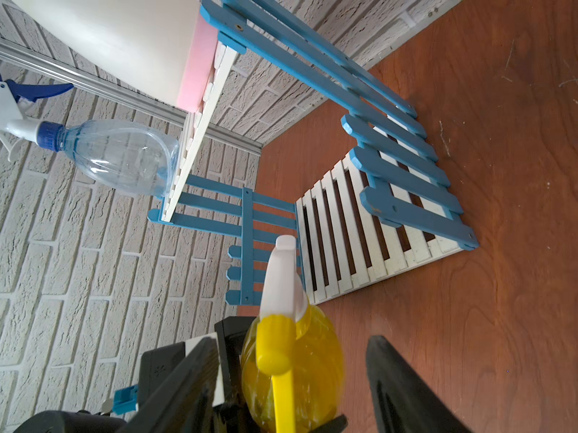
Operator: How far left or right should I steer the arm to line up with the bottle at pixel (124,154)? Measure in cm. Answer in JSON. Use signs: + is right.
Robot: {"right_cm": -21.4}
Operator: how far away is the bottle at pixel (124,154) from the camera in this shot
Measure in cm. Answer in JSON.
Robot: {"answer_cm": 30.4}
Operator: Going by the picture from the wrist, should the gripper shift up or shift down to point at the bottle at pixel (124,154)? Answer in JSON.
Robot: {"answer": "up"}
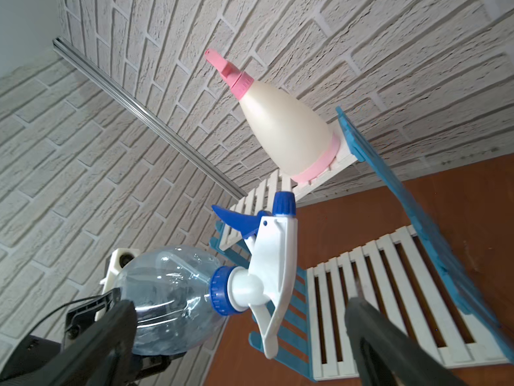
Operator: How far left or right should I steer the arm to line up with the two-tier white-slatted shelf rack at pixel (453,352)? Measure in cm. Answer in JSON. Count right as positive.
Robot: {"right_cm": 28.1}
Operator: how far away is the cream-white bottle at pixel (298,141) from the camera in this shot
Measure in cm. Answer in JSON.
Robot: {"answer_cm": 28.8}
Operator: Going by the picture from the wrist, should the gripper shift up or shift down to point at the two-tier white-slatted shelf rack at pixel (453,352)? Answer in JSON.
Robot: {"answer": "down"}
